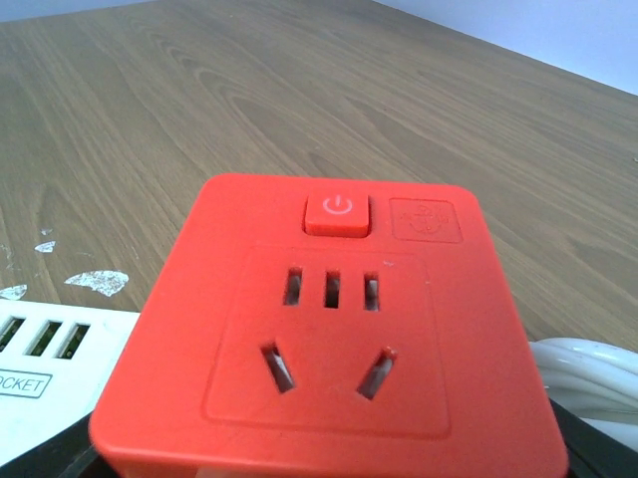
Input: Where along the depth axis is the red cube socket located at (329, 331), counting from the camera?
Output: Approximately 2.3 in.
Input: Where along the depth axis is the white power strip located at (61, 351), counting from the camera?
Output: Approximately 4.6 in.
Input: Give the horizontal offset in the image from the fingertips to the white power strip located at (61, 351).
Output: 3.1 in left.
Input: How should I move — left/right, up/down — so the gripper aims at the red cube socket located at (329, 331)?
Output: 0.0 in right; 1.3 in up.
